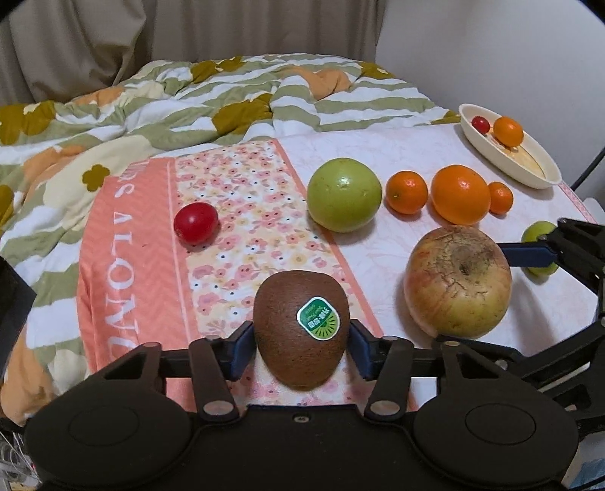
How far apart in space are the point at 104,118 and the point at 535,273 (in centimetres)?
98.5

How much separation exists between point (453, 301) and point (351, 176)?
107 mm

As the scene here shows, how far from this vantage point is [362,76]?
889 mm

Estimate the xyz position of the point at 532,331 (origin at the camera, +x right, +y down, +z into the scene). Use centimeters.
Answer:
(19.7, 5.8, 17.9)

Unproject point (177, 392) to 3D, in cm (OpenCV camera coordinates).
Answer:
(-7.2, 7.3, 13.7)

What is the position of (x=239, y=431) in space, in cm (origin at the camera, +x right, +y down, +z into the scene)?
(-1.4, 3.8, 5.4)

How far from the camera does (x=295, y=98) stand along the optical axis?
64.1 cm

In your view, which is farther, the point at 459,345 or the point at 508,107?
the point at 508,107

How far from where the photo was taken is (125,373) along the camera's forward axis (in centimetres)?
7.9

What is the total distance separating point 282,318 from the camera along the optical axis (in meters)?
0.129

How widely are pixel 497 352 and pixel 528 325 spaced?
0.122 m

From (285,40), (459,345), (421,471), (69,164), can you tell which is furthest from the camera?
(285,40)

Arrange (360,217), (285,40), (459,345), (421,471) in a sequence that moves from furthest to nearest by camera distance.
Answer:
1. (285,40)
2. (360,217)
3. (459,345)
4. (421,471)

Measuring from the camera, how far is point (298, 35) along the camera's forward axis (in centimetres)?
107.0

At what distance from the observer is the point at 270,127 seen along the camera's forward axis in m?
0.547

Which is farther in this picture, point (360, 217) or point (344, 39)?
point (344, 39)

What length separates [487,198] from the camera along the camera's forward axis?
21.1cm

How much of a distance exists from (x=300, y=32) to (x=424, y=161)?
1.299m

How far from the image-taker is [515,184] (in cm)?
30.0

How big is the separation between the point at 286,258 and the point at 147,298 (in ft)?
0.333

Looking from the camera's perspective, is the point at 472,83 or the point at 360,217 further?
the point at 472,83

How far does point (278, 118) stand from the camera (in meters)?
0.557

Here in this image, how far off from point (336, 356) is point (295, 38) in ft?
4.947
